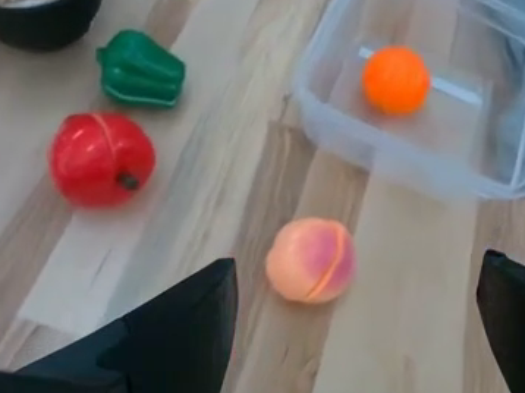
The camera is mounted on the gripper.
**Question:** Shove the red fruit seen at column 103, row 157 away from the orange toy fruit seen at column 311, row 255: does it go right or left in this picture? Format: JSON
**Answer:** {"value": "left"}

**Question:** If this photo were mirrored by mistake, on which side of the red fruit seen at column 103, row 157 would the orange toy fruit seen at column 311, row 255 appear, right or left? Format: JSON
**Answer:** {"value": "left"}

